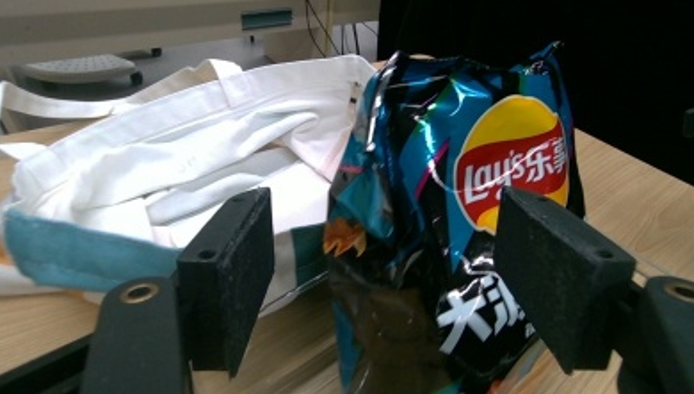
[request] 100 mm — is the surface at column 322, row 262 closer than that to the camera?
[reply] No.
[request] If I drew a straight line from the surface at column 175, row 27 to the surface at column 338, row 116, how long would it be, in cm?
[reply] 116.4
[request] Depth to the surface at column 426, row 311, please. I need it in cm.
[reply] 13.9
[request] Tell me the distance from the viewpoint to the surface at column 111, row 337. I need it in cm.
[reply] 5.6
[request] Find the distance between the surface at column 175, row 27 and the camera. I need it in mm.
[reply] 1286
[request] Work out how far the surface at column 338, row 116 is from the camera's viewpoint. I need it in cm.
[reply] 39.7
